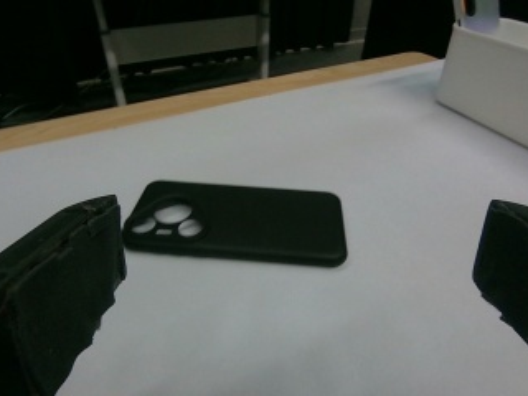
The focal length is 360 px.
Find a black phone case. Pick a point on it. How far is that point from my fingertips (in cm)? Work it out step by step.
Where the fingertips would meet: pixel (296, 222), depth ≈ 11.4 cm
Black phone case: pixel (230, 221), depth ≈ 27.1 cm
Forward = object depth - fingertip depth = 27.1 - 11.4 = 15.7 cm
Right of the fingertips ≈ -3.6 cm
Down from the fingertips ≈ 1.0 cm
Straight-line distance = sqrt(forward^2 + right^2 + down^2) = sqrt(15.7^2 + (-3.6)^2 + 1.0^2) = 16.1 cm
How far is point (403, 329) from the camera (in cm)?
21.7
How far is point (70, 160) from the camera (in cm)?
34.4
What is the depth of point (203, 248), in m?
0.25
